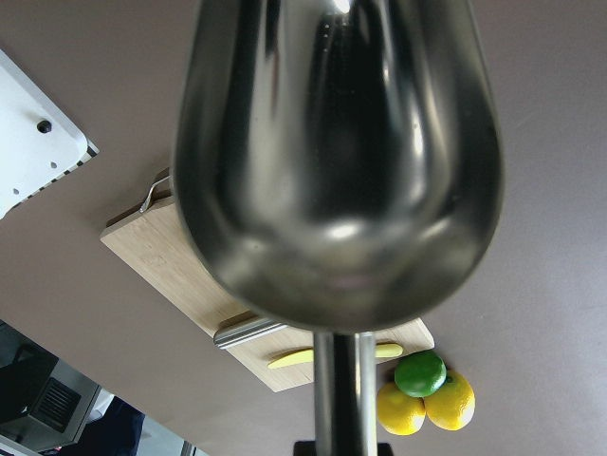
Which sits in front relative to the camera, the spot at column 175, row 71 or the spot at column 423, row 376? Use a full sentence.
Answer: In the depth comparison of the spot at column 175, row 71 and the spot at column 423, row 376, the closer one is the spot at column 175, row 71.
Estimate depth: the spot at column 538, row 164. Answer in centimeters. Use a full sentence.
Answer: The spot at column 538, row 164 appears at a camera distance of 38.8 centimetres.
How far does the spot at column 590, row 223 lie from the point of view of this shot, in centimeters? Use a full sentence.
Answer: In camera coordinates, the spot at column 590, row 223 has a depth of 42.3 centimetres.
